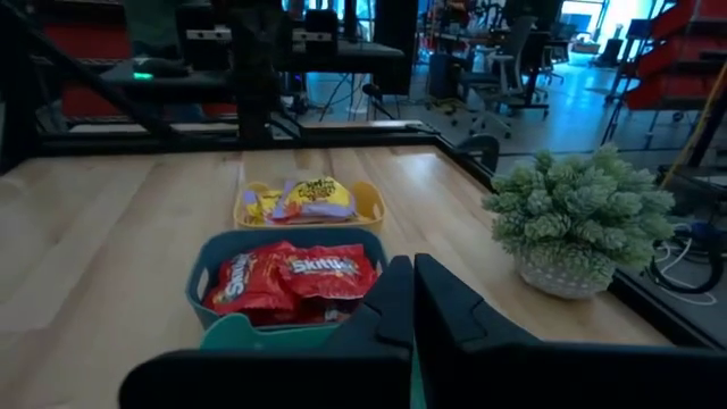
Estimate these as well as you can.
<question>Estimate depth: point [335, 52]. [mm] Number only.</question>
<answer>484</answer>
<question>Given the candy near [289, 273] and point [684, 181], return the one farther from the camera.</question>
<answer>point [684, 181]</answer>
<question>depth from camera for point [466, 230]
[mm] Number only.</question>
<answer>480</answer>
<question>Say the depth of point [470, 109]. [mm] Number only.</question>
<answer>4420</answer>
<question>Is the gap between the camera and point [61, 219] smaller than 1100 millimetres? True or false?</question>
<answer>True.</answer>
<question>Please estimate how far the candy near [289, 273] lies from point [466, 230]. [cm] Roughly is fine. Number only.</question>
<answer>27</answer>
